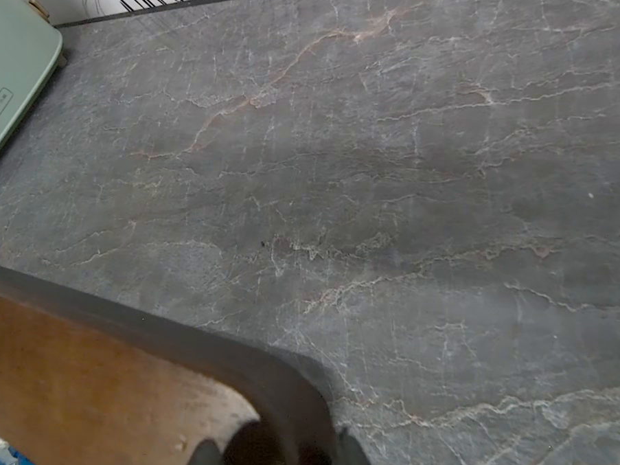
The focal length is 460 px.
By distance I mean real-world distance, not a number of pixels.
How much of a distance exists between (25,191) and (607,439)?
1.727 ft

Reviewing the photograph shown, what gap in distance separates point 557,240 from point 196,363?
20.1 cm

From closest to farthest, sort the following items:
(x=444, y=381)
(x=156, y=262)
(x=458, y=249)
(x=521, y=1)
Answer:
(x=444, y=381)
(x=458, y=249)
(x=521, y=1)
(x=156, y=262)

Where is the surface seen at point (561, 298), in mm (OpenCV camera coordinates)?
(117, 28, 228)

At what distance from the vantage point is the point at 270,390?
9.7 centimetres

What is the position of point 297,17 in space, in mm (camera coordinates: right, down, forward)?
(-12, -176, 392)

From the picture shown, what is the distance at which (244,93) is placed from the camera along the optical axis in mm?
384

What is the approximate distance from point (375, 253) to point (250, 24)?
0.26 metres

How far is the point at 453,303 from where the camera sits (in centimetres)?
24.7

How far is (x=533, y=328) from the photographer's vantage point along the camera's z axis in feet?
0.75

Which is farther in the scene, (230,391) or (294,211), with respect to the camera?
(294,211)

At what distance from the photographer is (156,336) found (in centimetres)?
11.5

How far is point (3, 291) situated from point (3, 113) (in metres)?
0.47

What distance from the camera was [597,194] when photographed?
0.780 ft

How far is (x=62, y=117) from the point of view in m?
0.51

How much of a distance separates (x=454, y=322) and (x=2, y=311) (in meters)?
0.20

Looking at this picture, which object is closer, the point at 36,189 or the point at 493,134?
the point at 493,134

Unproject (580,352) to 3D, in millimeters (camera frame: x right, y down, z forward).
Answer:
(118, 48, 217)

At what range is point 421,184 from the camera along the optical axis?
11.05 inches

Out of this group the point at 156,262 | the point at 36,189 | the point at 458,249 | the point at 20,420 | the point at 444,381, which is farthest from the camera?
the point at 36,189

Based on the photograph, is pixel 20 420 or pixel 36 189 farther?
pixel 36 189

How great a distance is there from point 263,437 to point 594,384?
0.18 m

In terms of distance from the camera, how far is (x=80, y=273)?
1.268ft
